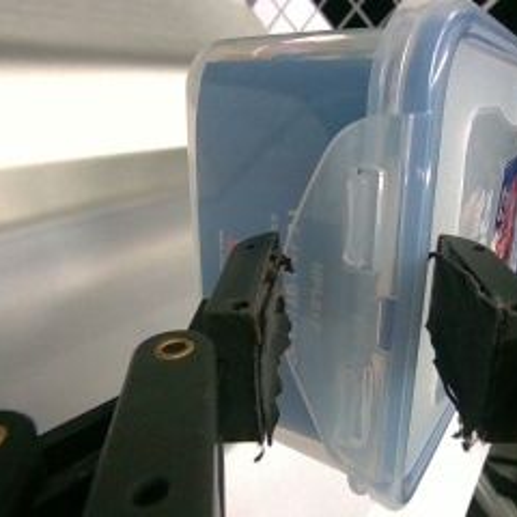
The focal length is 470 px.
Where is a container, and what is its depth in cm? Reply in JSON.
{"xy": [367, 126], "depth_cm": 9.9}
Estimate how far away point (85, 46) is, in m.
0.25
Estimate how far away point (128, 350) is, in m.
0.20
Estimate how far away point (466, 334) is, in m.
0.09
